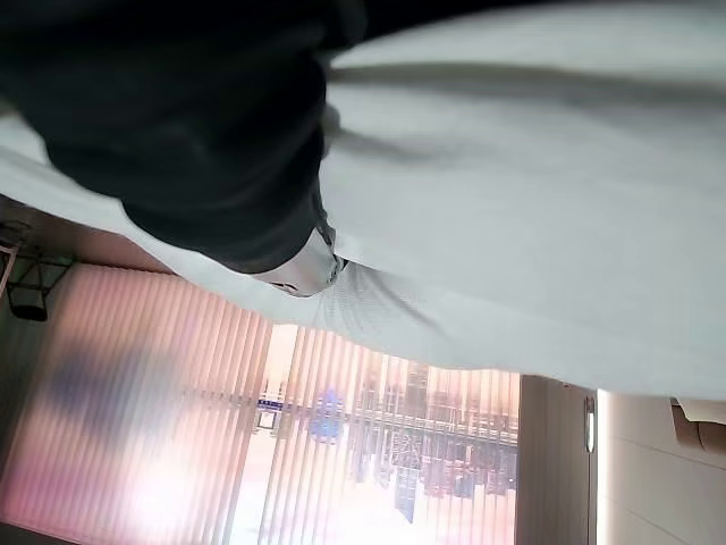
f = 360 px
the spot at <238, 353> z distance from camera (m):
2.0
the spot at <421, 457> ↔ the spot at <345, 471> distance (m):
0.4
sensor-to-spot at <386, 457> distance (m):
1.8
